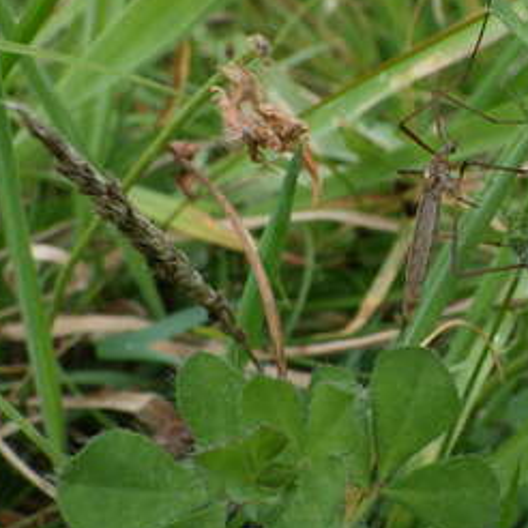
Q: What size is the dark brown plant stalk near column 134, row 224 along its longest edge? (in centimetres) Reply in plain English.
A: Best guess, 4.2 centimeters.
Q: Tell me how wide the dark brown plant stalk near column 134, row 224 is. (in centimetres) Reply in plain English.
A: Somewhere near 0.3 centimeters.
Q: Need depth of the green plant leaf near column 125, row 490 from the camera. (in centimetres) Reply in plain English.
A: Its depth is about 19.3 centimeters.
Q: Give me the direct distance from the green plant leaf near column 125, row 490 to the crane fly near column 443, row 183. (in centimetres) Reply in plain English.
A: Approximately 5.4 centimeters.
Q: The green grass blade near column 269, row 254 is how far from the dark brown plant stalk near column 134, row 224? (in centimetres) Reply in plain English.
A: I'd say 3.2 centimeters.
